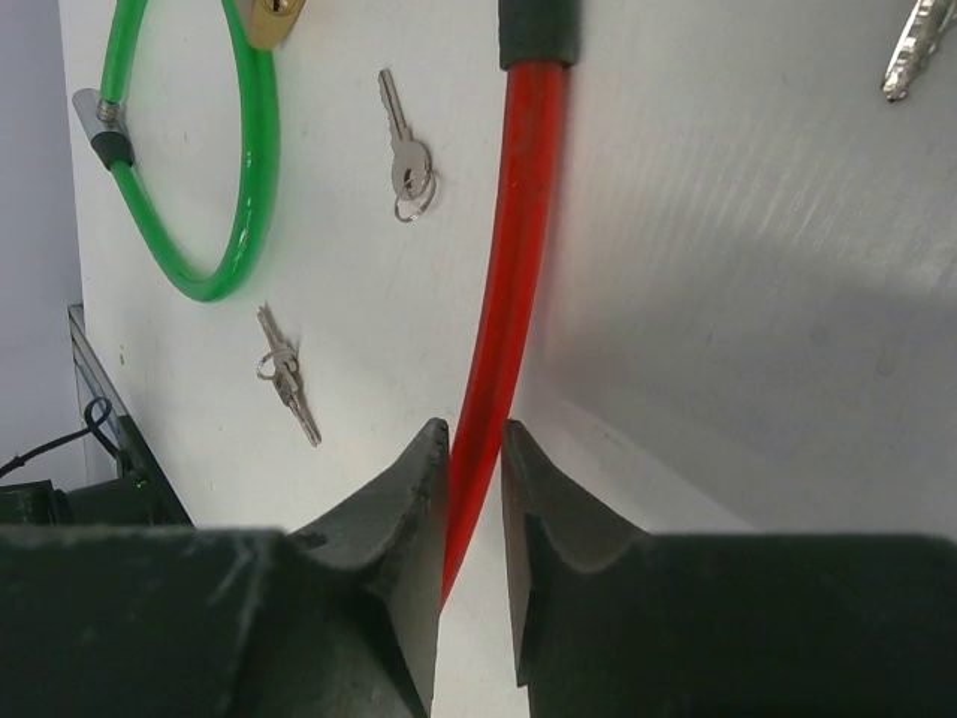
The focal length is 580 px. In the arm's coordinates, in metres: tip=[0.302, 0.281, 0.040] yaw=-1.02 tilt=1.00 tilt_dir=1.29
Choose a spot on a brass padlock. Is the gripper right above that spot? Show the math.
Brass padlock: pixel (277, 21)
Going straight down, the gripper lands at: (477, 431)
Error right in the picture ≈ -0.122 m
Error up in the picture ≈ 0.128 m
Picture right, in the arm's axes = (cos(yaw), sin(yaw)) = (cos(-1.02), sin(-1.02)) = (0.523, -0.852)
Picture up, in the arm's axes = (-sin(yaw), cos(yaw)) = (0.852, 0.523)
Move = error right × picture right + error up × picture up = -0.122 × (0.523, -0.852) + 0.128 × (0.852, 0.523) = (0.045, 0.171) m
New position = tip + move = (0.302, 0.281) + (0.045, 0.171) = (0.347, 0.452) m
Distance to move = √(0.045² + 0.171²) = 0.177 m
Lined up (within 0.02 m)? 0.177 ≥ 0.02, so no
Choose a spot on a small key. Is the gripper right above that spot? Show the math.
Small key: pixel (410, 156)
Going straight down, the gripper lands at: (477, 431)
Error right in the picture ≈ -0.051 m
Error up in the picture ≈ 0.074 m
Picture right, in the arm's axes = (cos(yaw), sin(yaw)) = (cos(-1.02), sin(-1.02)) = (0.523, -0.852)
Picture up, in the arm's axes = (-sin(yaw), cos(yaw)) = (0.852, 0.523)
Move = error right × picture right + error up × picture up = -0.051 × (0.523, -0.852) + 0.074 × (0.852, 0.523) = (0.036, 0.082) m
New position = tip + move = (0.302, 0.281) + (0.036, 0.082) = (0.338, 0.363) m
Distance to move = √(0.036² + 0.082²) = 0.090 m
Lined up (within 0.02 m)? 0.090 ≥ 0.02, so no
